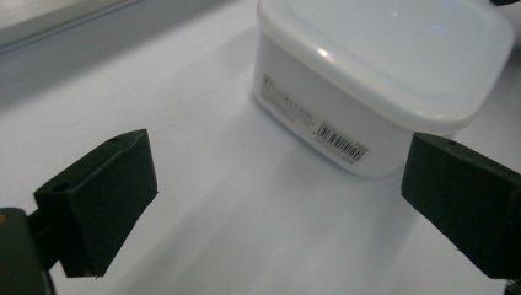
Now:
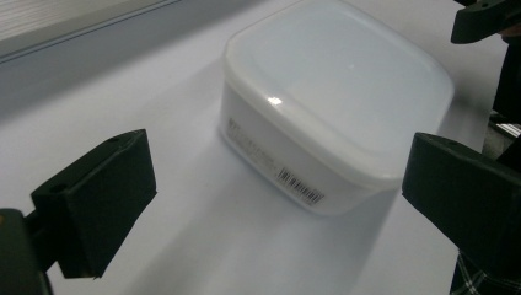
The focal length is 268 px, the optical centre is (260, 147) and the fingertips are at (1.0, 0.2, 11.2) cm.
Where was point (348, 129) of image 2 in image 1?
[398, 73]
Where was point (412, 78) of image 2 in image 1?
[464, 25]
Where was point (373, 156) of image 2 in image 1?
[427, 98]
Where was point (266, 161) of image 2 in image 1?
[303, 118]
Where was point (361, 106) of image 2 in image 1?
[411, 52]
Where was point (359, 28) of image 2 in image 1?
out of view
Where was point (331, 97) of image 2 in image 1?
[378, 45]
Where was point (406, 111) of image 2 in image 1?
[460, 56]
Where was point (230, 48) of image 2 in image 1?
[265, 0]
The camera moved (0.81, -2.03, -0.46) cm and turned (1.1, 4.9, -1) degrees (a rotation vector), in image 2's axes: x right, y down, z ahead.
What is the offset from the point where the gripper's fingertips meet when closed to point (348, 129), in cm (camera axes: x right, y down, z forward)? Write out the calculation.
Match in image 1: (398, 73)
Lens distortion: small
Corrected for the turn = (398, 73) rotated by (-1.1, -4.9, 1) degrees = (371, 83)
Parallax in y = 83 - 129 = -46 px
Pixels from centre = 83 - 147 = -64 px
Depth = (focal length × move down - pixels from centre × move ahead) / parallax = (268 × (-2.03) - (-64) × (-0.46)) / (-46) = (-544.04 - 29.44) / (-46) = -573.48 / (-46) = 12.5 cm
Right of the camera = (x - centre x) × depth / focal length = (348 - 260) × 12.5 / 268 = 4.1 cm
Down from the camera = (y - centre y) × depth / focal length = (129 - 147) × 12.5 / 268 = -0.8 cm
From the fingertips = (right, down, depth) - fingertips = (4.1, -0.8, 12.5) - (1.0, 0.2, 11.2) = (3.1, -1.0, 1.3) cm
Is that point where the fingertips would close? no
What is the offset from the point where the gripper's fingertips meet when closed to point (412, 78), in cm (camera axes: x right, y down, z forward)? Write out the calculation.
Match in image 1: (464, 25)
Lens distortion: small
Corrected for the turn = (464, 25) rotated by (-1.1, -4.9, 1) degrees = (430, 41)
Parallax in y = 41 - 78 = -37 px
Pixels from centre = 41 - 147 = -106 px
Depth = (focal length × move down - pixels from centre × move ahead) / parallax = (268 × (-2.03) - (-106) × (-0.46)) / (-37) = (-544.04 - 48.76) / (-37) = -592.8 / (-37) = 16.0 cm
Right of the camera = (x - centre x) × depth / focal length = (412 - 260) × 16.0 / 268 = 9.1 cm
Down from the camera = (y - centre y) × depth / focal length = (78 - 147) × 16.0 / 268 = -4.1 cm
From the fingertips = (right, down, depth) - fingertips = (9.1, -4.1, 16.0) - (1.0, 0.2, 11.2) = (8.1, -4.3, 4.8) cm
Is that point where the fingertips would close? no
